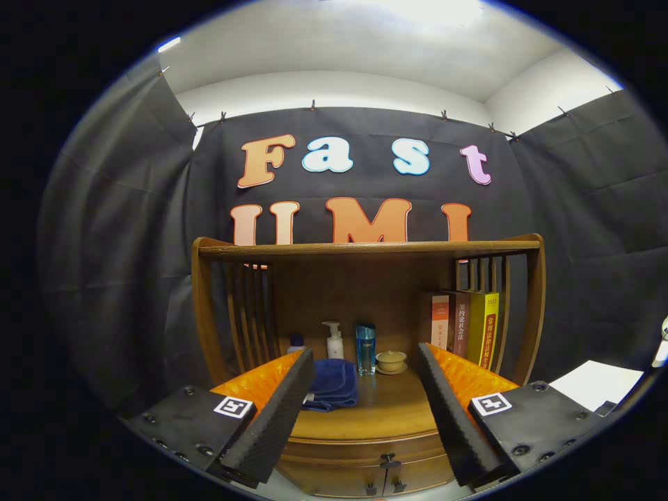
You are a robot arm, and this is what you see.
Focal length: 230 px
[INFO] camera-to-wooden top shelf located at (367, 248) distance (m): 0.298
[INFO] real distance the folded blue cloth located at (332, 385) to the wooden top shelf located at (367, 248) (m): 0.362
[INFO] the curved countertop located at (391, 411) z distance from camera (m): 0.359
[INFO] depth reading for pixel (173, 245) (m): 0.859
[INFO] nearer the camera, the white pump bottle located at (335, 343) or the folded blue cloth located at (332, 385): folded blue cloth
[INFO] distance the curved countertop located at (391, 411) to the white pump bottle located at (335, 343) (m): 0.275
